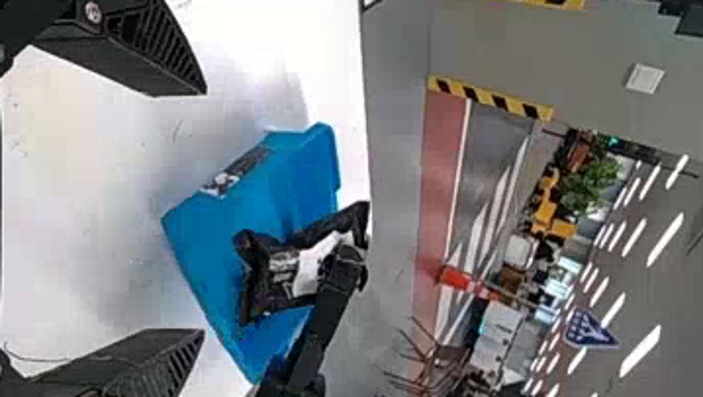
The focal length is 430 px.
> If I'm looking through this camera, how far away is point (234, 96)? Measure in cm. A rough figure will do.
47
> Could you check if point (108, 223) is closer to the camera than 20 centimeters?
No
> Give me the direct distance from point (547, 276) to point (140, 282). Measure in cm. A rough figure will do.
1016
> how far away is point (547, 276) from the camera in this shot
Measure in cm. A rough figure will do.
935
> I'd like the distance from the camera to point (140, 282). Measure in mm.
449
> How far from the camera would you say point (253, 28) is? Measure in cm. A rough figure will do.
46
